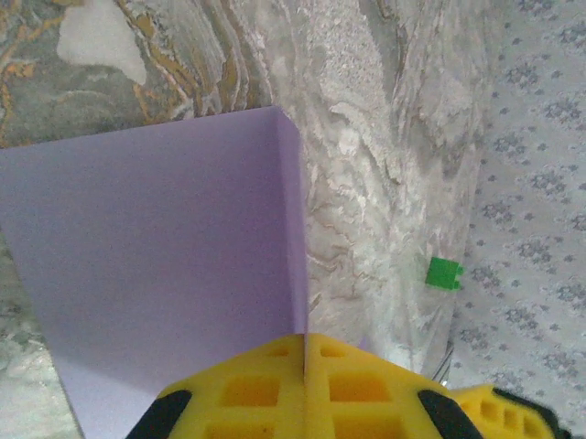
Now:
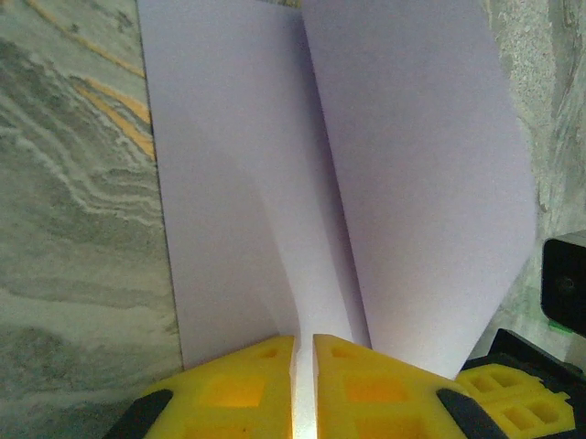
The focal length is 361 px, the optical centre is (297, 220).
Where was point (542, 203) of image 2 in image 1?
[393, 177]
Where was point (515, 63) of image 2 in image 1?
[328, 53]
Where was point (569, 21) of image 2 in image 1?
[386, 14]
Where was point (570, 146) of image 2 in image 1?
[415, 124]
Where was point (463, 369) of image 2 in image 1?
hidden
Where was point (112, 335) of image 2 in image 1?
out of view
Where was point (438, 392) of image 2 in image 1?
on the gripper
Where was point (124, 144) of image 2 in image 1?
out of view
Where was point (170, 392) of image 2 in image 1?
on the gripper
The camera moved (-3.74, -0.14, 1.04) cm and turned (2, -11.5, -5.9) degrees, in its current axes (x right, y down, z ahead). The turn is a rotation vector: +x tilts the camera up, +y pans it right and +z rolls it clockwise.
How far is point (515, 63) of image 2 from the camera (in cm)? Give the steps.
In image 1: (328, 53)
Lens distortion: small
Without the rotation = (328, 53) rotated by (-2, 11.5, 5.9) degrees = (419, 69)
Disparity in x = 419 - 515 = -96 px
Pixels from centre = 419 - 297 = 122 px
Depth = (focal length · move right - pixels from centre · move ahead) / disparity = (361 · (-3.74) - 122 · 1.04) / (-96) = (-1350.14 - 126.88) / (-96) = -1477.02 / (-96) = 15.4 cm
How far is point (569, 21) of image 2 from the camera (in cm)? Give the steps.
In image 1: (386, 14)
Lens distortion: small
Without the rotation = (386, 14) rotated by (-2, 11.5, 5.9) degrees = (487, 29)
Disparity in x = 487 - 569 = -82 px
Pixels from centre = 487 - 297 = 190 px
Depth = (focal length · move right - pixels from centre · move ahead) / disparity = (361 · (-3.74) - 190 · 1.04) / (-82) = (-1350.14 - 197.6) / (-82) = -1547.74 / (-82) = 18.9 cm
